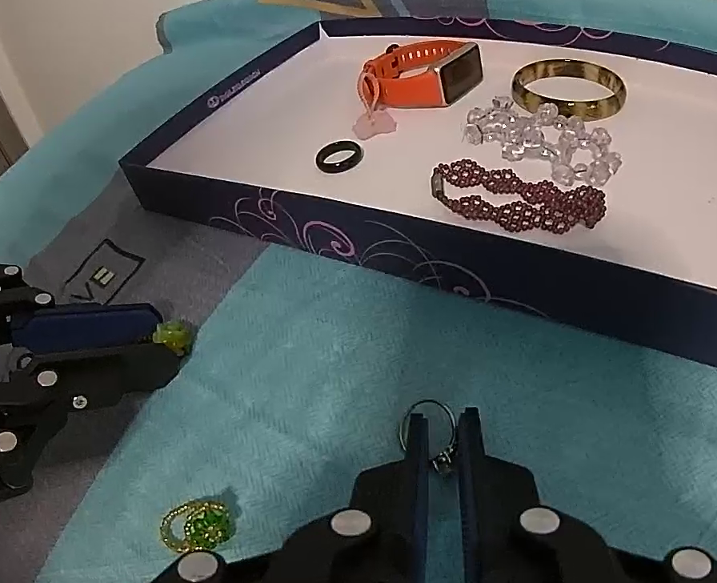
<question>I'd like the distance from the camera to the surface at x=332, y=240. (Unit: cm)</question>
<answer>17.5 cm</answer>
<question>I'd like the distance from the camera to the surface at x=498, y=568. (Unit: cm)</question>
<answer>6.5 cm</answer>
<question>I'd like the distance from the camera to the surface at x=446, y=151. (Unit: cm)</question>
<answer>21.5 cm</answer>
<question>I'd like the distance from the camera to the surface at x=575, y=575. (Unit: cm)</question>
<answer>5.6 cm</answer>
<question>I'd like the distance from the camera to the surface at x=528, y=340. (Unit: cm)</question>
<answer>14.1 cm</answer>
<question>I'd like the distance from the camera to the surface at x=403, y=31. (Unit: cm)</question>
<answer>29.2 cm</answer>
